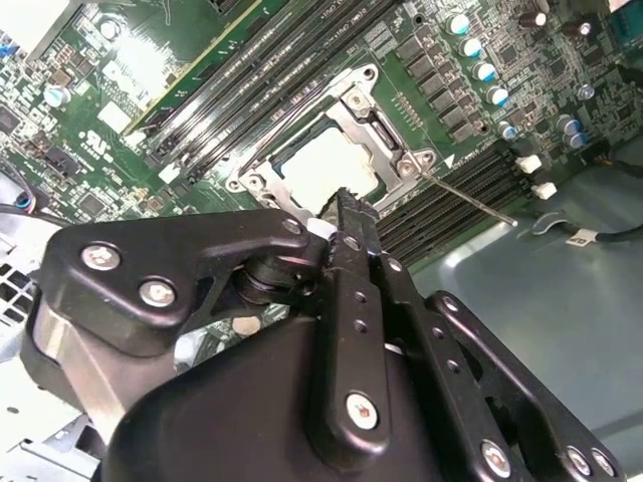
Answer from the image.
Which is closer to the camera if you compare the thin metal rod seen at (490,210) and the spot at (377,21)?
The spot at (377,21).
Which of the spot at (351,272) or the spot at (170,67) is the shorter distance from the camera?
The spot at (351,272).
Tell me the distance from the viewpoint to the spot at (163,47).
18.9 cm.
